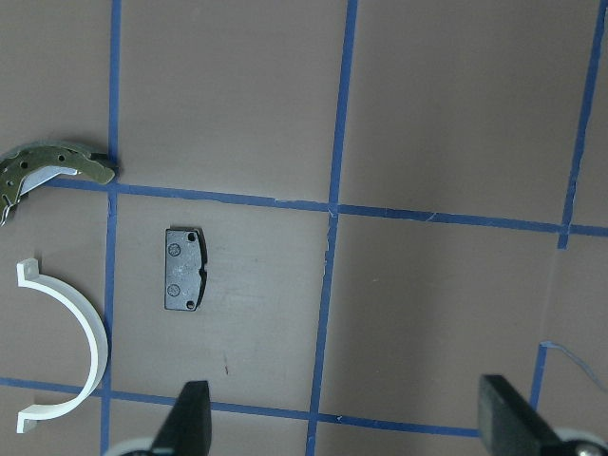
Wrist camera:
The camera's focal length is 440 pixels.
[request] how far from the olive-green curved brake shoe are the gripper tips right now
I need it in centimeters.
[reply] 43.8 centimetres
